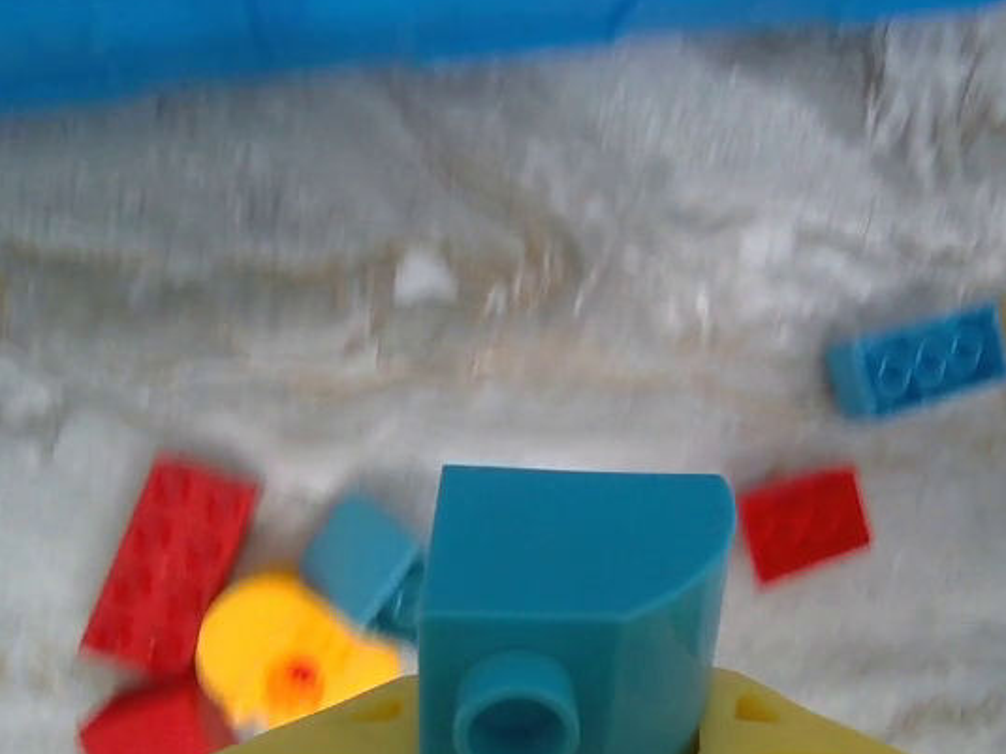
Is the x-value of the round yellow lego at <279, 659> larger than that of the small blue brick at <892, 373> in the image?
No

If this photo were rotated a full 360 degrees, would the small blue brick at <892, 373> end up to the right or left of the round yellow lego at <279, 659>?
Right

